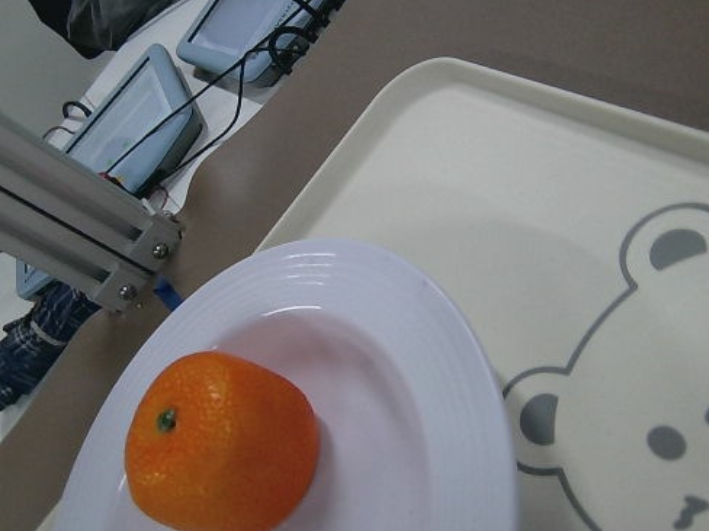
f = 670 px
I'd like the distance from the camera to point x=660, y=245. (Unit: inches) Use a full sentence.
Point x=660, y=245 appears at a camera distance of 8.9 in.
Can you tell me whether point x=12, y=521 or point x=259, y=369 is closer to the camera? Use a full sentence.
Weighing point x=12, y=521 against point x=259, y=369 for camera distance, the nearer is point x=259, y=369.
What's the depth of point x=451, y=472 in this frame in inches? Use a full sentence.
The estimated depth of point x=451, y=472 from the camera is 6.9 in.
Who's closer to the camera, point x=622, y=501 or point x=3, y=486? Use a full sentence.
Between point x=622, y=501 and point x=3, y=486, the one that comes first in depth is point x=622, y=501.
